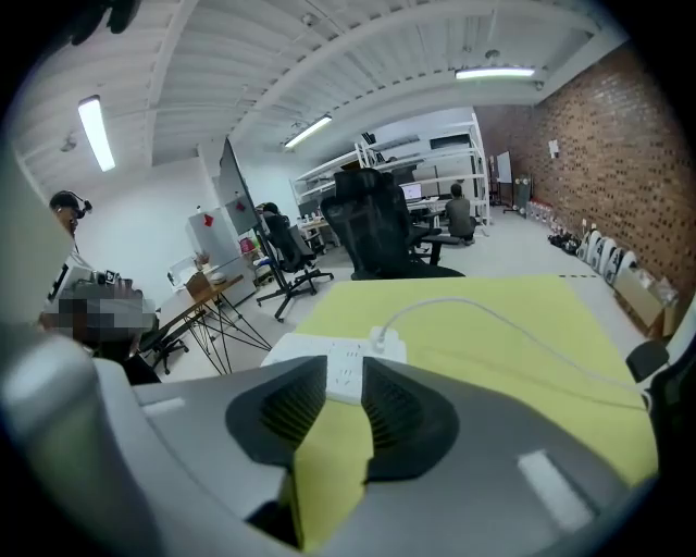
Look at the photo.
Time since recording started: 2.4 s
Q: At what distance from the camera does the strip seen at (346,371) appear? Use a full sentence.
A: The strip seen at (346,371) sits 0.19 meters from the camera.
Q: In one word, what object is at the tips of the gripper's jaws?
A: Strip
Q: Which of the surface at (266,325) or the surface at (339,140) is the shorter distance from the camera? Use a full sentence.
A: Between the surface at (266,325) and the surface at (339,140), the one closer to the camera is the surface at (266,325).
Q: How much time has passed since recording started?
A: 2.4 seconds have passed since recording started.
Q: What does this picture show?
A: A fisheye view from a gripper shows a white power strip with a cable on a yellow tabletop, in an office-like room with black chairs, white shelves, a brick wall and a few people.
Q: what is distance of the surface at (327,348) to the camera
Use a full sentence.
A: From the lens, the surface at (327,348) is about 0.24 meters away.
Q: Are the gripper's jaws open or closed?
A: The jaws are partly open, with a gap between them.
